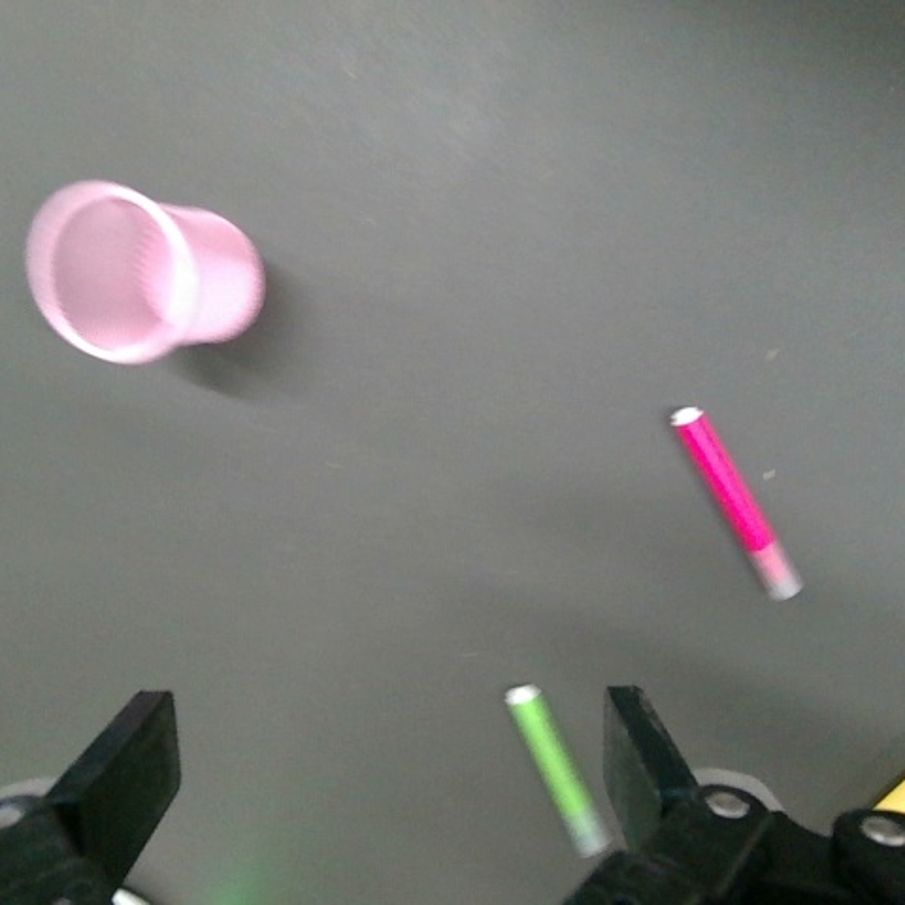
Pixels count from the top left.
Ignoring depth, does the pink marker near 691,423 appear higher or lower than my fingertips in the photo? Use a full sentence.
The pink marker near 691,423 is higher in the photo.

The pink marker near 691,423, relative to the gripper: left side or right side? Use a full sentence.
The lateral correction needed for the pink marker near 691,423 is to the right.

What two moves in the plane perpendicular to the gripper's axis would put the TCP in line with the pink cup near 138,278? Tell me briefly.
You'd move 0.180m left and 0.151m up.

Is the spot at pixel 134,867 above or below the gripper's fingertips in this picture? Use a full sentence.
In the picture, the spot at pixel 134,867 is below the gripper's fingertips.

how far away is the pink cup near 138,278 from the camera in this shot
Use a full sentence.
The distance from the camera to the pink cup near 138,278 is 0.458m.

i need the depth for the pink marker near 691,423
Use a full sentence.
Relative to the camera, the pink marker near 691,423 sits at a depth of 0.428m.

